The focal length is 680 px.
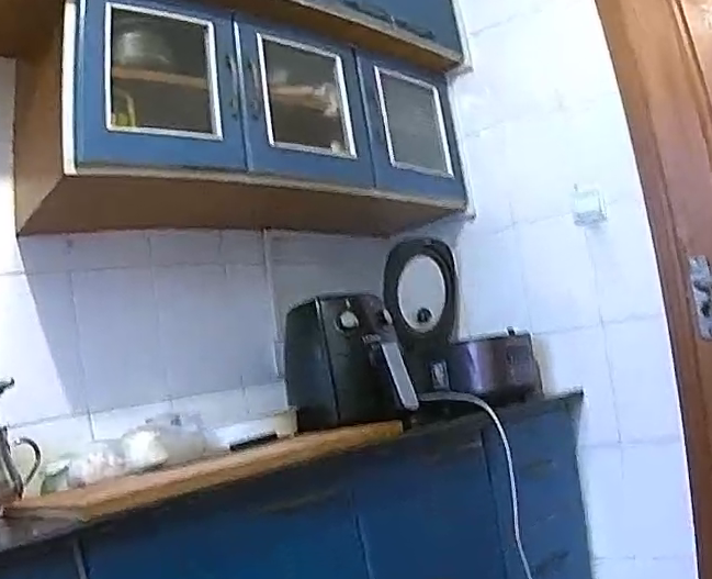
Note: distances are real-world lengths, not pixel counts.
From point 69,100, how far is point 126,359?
560mm

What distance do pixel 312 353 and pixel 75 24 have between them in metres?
0.83

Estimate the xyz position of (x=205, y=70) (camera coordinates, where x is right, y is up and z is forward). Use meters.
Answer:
(-0.308, 0.451, 1.297)

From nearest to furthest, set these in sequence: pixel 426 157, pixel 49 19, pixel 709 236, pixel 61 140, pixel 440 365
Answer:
pixel 61 140 < pixel 49 19 < pixel 709 236 < pixel 440 365 < pixel 426 157

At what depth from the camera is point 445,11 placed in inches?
71.66

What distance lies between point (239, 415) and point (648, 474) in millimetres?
983

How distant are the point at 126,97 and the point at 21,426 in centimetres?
63.4

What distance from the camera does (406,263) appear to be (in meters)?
1.71

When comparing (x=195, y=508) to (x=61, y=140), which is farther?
(x=61, y=140)

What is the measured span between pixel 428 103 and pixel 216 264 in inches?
27.96

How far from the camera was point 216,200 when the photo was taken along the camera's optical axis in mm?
1387

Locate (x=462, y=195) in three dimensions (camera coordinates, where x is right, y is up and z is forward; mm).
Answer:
(280, 262, 1814)

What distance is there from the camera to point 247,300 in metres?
1.62

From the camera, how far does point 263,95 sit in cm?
138.3

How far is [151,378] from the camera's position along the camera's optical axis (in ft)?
4.58

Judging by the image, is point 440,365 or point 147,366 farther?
point 440,365

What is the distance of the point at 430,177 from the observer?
1.73 meters

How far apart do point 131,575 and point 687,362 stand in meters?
1.22

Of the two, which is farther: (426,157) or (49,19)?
(426,157)

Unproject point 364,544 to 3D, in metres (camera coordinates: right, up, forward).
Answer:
(0.009, -0.408, 1.032)

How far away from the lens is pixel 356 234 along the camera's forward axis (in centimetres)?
190.3

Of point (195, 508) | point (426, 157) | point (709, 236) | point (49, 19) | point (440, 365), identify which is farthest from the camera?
point (426, 157)

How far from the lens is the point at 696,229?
1375 mm
